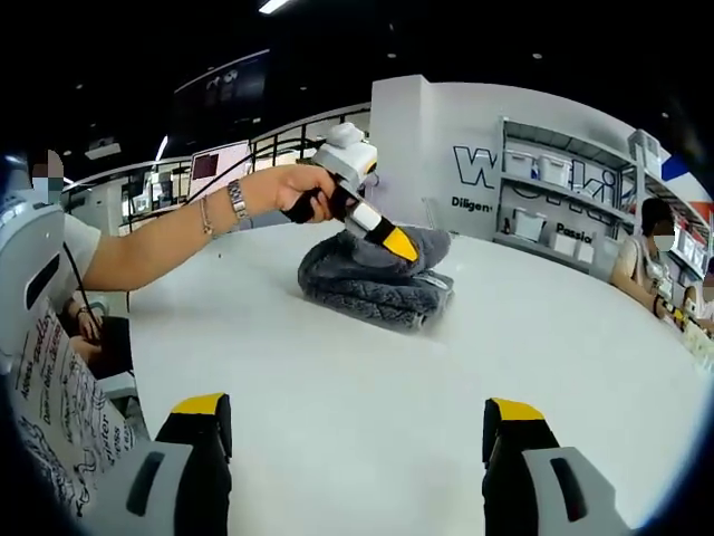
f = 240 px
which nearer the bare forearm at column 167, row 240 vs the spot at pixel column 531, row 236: the bare forearm at column 167, row 240
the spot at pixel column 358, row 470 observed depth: 4 inches
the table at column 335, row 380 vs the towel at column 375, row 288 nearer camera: the table
